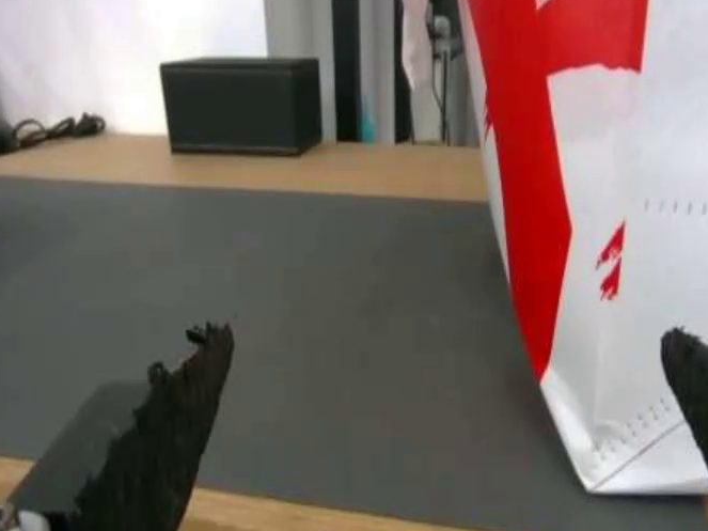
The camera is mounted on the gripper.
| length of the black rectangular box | 22.2 centimetres |
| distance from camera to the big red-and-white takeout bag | 18.8 centimetres |
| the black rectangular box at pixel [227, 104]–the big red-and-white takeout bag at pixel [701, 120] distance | 68.9 centimetres |
